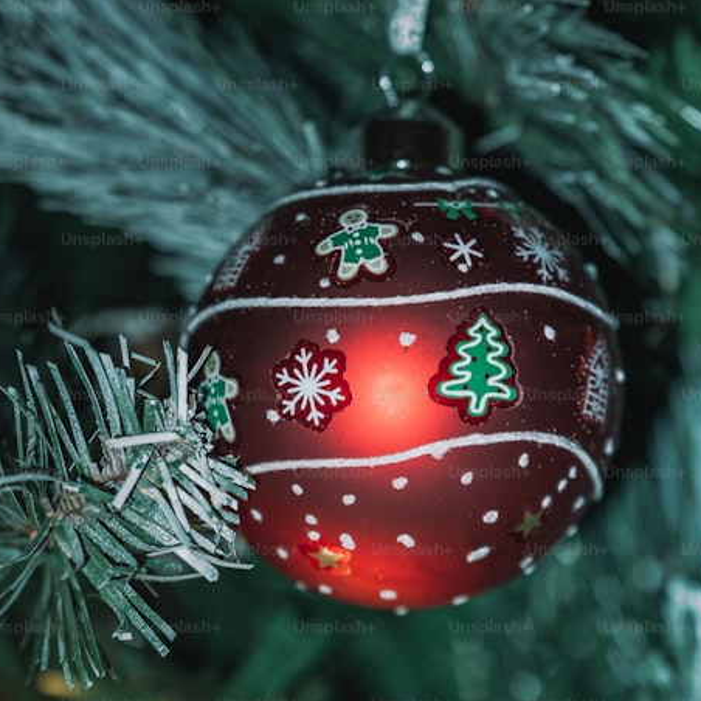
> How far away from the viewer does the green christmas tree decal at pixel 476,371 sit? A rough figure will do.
13 inches.
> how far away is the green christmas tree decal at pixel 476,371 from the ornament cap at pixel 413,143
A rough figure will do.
2 inches.
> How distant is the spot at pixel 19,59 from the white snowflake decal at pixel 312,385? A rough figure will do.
5 inches.
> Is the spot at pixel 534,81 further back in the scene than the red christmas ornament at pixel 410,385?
Yes.
